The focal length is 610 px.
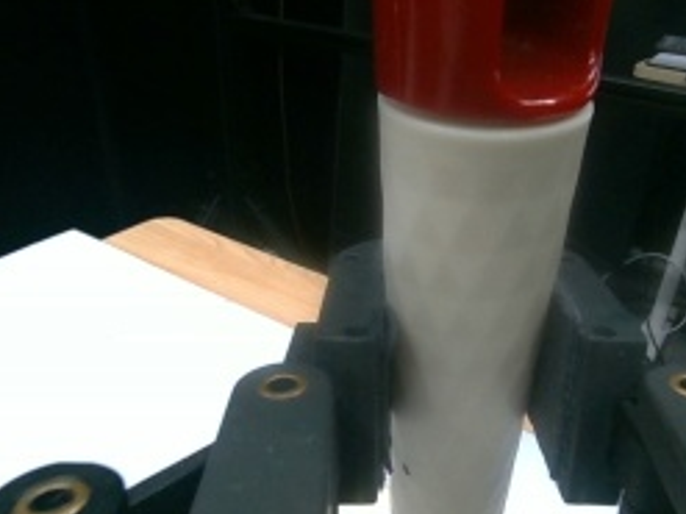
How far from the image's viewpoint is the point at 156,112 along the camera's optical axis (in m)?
1.424

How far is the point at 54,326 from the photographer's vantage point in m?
0.449

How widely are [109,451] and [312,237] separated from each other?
4.391 ft

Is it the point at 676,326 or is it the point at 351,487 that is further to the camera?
the point at 676,326

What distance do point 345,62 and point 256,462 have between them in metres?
1.442

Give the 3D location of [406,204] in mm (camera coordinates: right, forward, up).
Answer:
(8, 72, 6)

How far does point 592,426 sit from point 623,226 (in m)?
1.677

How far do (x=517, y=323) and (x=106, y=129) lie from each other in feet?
4.511

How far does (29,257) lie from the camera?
534 millimetres

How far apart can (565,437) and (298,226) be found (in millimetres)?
1583

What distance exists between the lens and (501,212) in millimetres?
68

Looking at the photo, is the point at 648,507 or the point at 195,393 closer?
the point at 648,507

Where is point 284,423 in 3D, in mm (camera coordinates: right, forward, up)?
(-6, 65, -18)

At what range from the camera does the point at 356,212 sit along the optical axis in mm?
1612

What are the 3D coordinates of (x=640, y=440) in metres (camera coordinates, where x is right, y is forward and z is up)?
(0.035, 0.068, -0.022)

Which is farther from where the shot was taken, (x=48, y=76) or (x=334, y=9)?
(x=334, y=9)

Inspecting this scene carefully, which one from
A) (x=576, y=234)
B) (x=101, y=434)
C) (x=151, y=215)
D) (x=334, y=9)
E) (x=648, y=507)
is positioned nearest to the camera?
(x=648, y=507)

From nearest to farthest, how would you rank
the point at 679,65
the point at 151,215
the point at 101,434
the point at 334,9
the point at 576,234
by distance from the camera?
the point at 101,434 < the point at 679,65 < the point at 334,9 < the point at 151,215 < the point at 576,234

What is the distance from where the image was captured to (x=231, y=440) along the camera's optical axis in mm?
63

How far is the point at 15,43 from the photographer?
1124 mm

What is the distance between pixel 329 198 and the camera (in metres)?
1.630

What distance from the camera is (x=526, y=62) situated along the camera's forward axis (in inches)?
2.46

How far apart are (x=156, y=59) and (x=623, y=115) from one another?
1124 mm
